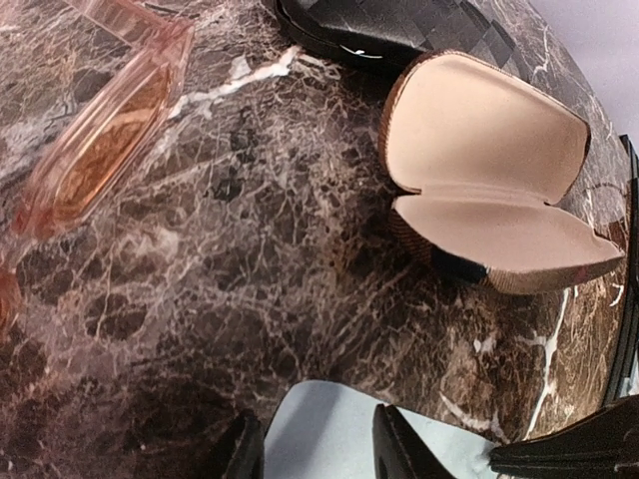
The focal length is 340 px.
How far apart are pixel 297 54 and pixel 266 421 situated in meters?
0.147

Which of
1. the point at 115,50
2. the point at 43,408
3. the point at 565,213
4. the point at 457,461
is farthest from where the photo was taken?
the point at 565,213

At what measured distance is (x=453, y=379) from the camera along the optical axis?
0.135 m

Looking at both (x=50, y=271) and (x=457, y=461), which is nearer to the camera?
(x=50, y=271)

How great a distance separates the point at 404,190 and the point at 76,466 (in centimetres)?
15.6

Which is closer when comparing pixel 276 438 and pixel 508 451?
pixel 276 438

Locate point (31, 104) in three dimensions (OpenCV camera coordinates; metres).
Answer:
(-0.102, -0.050, 0.089)

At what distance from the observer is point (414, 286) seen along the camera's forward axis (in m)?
0.135

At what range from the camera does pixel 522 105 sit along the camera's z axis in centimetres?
13.2

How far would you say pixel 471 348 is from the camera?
0.142m

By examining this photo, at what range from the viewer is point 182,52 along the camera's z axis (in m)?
0.116

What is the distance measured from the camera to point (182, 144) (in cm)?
11.0

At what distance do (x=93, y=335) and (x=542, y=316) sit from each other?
0.222 metres

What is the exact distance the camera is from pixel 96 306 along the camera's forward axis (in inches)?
3.51

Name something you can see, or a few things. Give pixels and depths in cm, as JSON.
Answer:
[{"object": "sunglasses", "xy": [101, 136], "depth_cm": 9.9}, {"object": "marble table", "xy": [250, 260], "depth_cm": 11.1}, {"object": "black woven case", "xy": [399, 20], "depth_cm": 12.2}, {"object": "open brown case", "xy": [479, 150], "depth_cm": 14.1}]

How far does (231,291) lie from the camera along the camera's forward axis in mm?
107

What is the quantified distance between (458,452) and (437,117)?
0.148m

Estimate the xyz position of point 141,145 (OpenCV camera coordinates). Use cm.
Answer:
(-5.8, -3.3, 10.4)
